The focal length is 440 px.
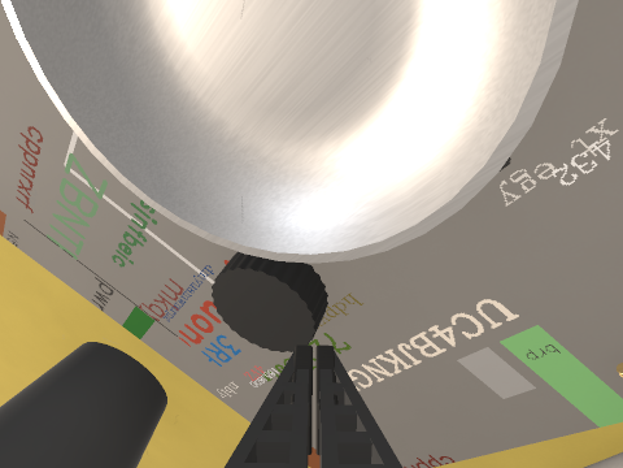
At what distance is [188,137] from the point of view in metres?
0.127

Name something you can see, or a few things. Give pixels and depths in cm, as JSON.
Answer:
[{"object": "cup", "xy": [69, 417], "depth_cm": 20.4}, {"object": "cap", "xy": [270, 300], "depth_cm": 14.8}, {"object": "bowl", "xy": [299, 108], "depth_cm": 11.4}]

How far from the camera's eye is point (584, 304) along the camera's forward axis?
0.122 meters

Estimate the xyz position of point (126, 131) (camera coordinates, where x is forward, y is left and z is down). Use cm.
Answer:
(12.4, 5.2, -2.9)

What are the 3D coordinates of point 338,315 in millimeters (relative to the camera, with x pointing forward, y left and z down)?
(160, -9, 29)

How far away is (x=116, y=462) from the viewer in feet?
0.689

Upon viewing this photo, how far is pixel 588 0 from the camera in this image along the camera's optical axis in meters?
0.084

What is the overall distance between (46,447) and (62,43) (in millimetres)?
169

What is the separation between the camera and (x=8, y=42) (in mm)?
141

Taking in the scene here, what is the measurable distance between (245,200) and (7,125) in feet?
0.351

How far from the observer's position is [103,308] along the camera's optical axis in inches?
8.64

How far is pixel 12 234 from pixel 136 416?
10.8cm

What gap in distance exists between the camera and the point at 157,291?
0.193 meters

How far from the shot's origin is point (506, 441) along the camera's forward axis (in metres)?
0.167
